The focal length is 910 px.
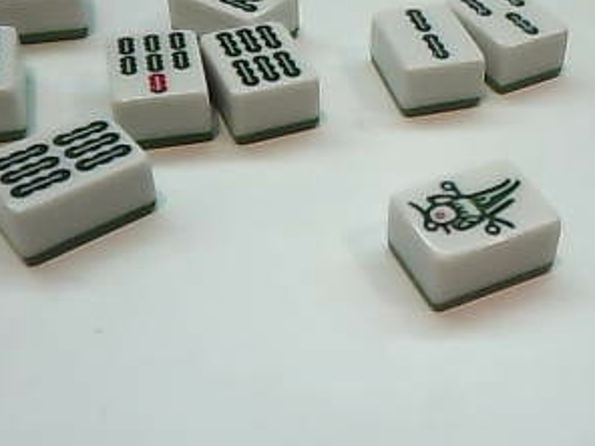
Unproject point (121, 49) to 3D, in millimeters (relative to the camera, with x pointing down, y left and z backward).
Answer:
(-63, 63, -334)

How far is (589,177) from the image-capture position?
1.013ft

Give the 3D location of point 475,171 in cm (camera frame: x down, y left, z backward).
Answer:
(-1.6, -5.5, -27.9)

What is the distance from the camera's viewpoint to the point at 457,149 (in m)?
0.322

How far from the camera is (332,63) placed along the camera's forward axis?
36.4 cm

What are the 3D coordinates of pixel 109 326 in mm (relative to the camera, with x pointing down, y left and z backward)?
(29, 52, -267)

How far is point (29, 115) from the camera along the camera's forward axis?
1.123 feet

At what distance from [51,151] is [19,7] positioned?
10.3cm

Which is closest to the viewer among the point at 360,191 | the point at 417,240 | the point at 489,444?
the point at 489,444

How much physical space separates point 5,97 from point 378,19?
0.138 m

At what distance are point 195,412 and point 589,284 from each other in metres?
0.121

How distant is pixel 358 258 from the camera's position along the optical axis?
0.930 feet

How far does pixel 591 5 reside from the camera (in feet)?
1.296

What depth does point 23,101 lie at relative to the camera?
32.6 cm

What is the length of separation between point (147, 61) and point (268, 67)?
4.3 centimetres

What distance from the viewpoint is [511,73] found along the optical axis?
0.341m

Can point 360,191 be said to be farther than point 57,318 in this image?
Yes

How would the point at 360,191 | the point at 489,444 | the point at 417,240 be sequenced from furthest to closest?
the point at 360,191, the point at 417,240, the point at 489,444

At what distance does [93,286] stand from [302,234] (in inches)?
2.52

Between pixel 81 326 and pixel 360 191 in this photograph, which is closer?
pixel 81 326

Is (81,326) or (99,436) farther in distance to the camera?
(81,326)

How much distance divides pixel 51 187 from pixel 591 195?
17.3cm

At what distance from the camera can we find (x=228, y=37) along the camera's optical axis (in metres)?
0.338
